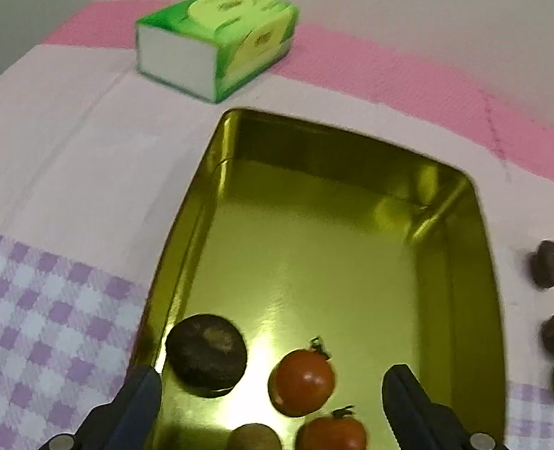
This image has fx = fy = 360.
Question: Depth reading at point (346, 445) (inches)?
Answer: Point (346, 445) sits about 5.3 inches away.

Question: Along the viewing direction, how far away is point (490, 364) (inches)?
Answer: Maybe 6.2 inches.

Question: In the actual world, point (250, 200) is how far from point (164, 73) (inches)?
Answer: roughly 6.2 inches

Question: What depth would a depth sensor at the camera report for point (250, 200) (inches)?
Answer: Its depth is about 9.3 inches.

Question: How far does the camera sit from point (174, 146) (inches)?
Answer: Point (174, 146) sits about 10.1 inches away.

